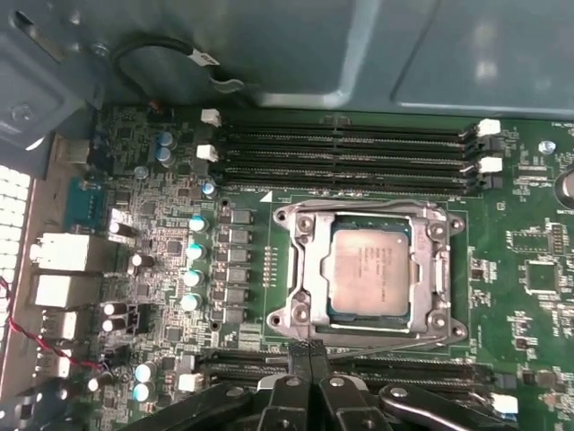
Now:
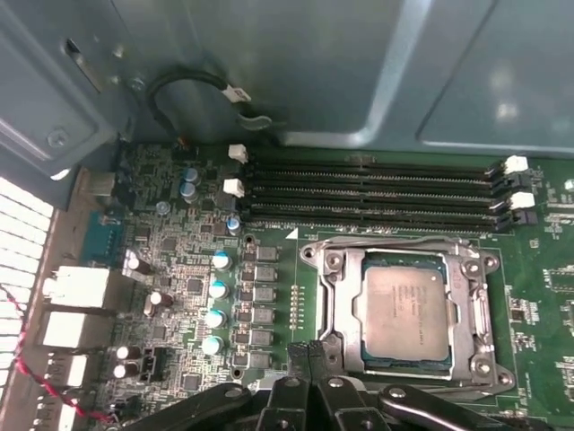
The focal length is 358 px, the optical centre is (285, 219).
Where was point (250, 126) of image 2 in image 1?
[222, 89]
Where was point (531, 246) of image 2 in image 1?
[498, 208]
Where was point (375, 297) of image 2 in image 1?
[342, 258]
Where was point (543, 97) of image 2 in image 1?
[515, 60]
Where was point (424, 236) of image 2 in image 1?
[394, 199]
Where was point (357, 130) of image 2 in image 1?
[331, 91]
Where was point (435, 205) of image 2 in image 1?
[407, 168]
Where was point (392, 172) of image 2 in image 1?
[366, 135]
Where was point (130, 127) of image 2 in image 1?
[99, 94]
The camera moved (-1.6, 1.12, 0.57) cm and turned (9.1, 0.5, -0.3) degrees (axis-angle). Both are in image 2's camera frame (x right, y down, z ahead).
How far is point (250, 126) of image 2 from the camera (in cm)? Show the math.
In image 1: (222, 89)
Lens distortion: small
Without the rotation = (222, 89) rotated by (-9.1, -0.5, 0.3) degrees = (222, 150)
Disparity in x = 222 - 250 = -28 px
Pixels from centre = 222 - 285 = -63 px
Depth = (focal length * move right - pixels from centre * move ahead) / disparity = (358 * (-1.6) - (-63) * 0.57) / (-28) = (-572.8 - (-35.91)) / (-28) = -536.89 / (-28) = 19.2 cm
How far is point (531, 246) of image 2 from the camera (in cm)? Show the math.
In image 1: (498, 208)
Lens distortion: small
Without the rotation = (498, 208) rotated by (-9.1, -0.5, 0.3) degrees = (495, 266)
Disparity in x = 495 - 531 = -36 px
Pixels from centre = 495 - 285 = 210 px
Depth = (focal length * move right - pixels from centre * move ahead) / disparity = (358 * (-1.6) - 210 * 0.57) / (-36) = (-572.8 - 119.7) / (-36) = -692.5 / (-36) = 19.2 cm
